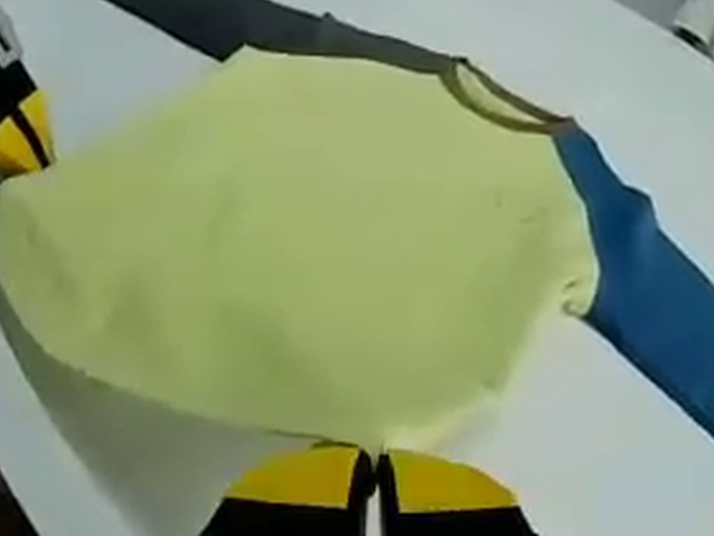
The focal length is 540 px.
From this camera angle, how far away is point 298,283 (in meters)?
0.277

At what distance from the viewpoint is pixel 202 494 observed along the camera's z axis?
0.644 ft

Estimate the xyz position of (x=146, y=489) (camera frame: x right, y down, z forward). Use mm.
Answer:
(-83, 91, 192)

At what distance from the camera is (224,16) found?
465 mm

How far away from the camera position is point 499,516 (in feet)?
0.276

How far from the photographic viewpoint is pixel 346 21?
20.15 inches

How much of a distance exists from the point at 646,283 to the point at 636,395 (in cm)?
9.3

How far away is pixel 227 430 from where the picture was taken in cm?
21.7

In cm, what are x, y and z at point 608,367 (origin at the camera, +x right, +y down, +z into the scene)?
(14.7, 6.1, 28.9)

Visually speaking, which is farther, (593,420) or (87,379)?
(593,420)

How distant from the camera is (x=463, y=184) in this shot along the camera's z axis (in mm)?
365

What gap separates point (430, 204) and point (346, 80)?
14.6 centimetres

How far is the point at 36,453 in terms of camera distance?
0.612 feet

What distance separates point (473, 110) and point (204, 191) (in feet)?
0.810

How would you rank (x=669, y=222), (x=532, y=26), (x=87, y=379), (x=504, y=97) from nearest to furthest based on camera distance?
(x=87, y=379) → (x=669, y=222) → (x=504, y=97) → (x=532, y=26)

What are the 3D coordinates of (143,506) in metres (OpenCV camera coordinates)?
(-0.083, 0.097, 0.187)

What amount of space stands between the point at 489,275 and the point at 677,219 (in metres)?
0.231

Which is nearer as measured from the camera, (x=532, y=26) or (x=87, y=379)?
(x=87, y=379)

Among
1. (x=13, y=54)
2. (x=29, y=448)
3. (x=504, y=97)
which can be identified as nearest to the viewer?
(x=29, y=448)

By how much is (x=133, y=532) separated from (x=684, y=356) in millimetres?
324

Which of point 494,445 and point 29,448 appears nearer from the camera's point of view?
point 29,448

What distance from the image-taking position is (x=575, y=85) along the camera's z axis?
21.54 inches

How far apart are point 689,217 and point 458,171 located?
239 mm
